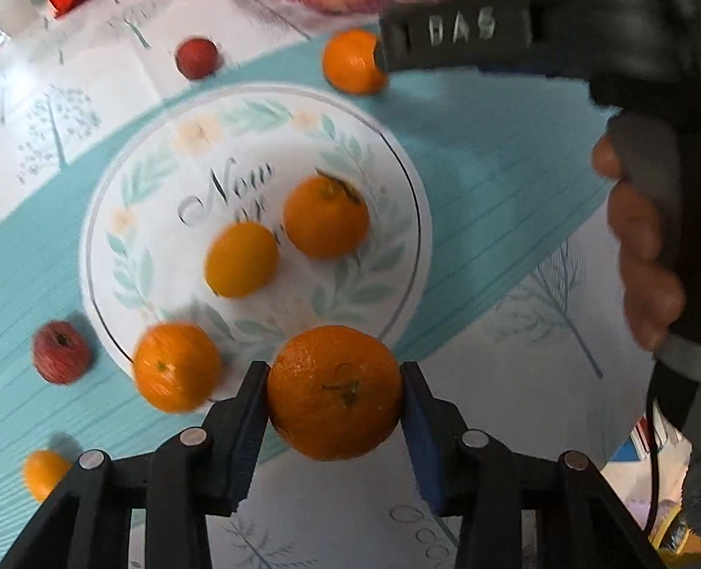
Work out how far the tangerine at <334, 391> is from the camera's viewpoint. (Unit: centimeters)
Answer:
About 9.4 centimeters.
Range to pixel <500, 144> (centimeters)?
Answer:
About 21.2 centimeters.
Depth comparison between pixel <490, 399> and pixel <589, 137>: which is farther?
Answer:
Pixel <589, 137>.
